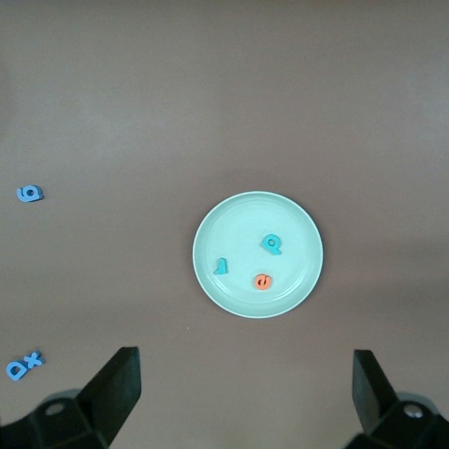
Prompt: distance from fingertips to the blue plate located at (257, 248), in centimeters?
Response: Around 40.7 cm.

